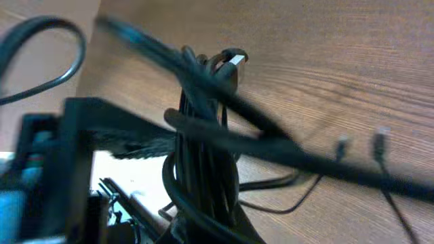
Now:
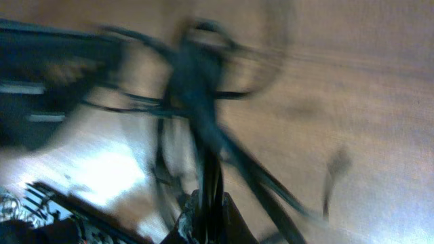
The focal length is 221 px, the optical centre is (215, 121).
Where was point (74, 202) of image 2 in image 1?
[134, 206]
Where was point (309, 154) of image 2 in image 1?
[416, 229]
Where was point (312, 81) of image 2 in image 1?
[432, 133]
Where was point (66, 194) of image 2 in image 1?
[129, 196]
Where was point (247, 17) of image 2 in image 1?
[342, 43]
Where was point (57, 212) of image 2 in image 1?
[119, 213]
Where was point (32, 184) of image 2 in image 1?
[103, 179]
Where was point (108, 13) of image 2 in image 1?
[186, 29]
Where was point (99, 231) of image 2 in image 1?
[152, 243]
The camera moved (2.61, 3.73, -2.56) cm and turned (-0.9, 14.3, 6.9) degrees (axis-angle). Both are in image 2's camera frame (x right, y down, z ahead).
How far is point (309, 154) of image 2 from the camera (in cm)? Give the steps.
Match in image 1: (416, 229)
Lens distortion: small
Without the rotation = (416, 229) rotated by (0.9, -14.3, -6.9) degrees = (340, 190)
Disparity in y = 190 − 154 = 36 px
Pixels from centre = 190 − 121 = 69 px
Depth = (focal length × move down − pixels from centre × move ahead) ÷ disparity = (221 × 3.73 − 69 × (-2.56)) ÷ 36 = (824.33 − (-176.64)) ÷ 36 = 1000.97 ÷ 36 = 27.8 cm
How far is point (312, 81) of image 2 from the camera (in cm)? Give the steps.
Match in image 1: (432, 133)
Lens distortion: small
Without the rotation = (432, 133) rotated by (0.9, -14.3, -6.9) degrees = (343, 109)
Disparity in x = 343 − 312 = 31 px
Pixels from centre = 343 − 215 = 128 px
Depth = (focal length × move right − pixels from centre × move ahead) ÷ disparity = (221 × 2.61 − 128 × (-2.56)) ÷ 31 = (576.81 − (-327.68)) ÷ 31 = 904.49 ÷ 31 = 29.2 cm
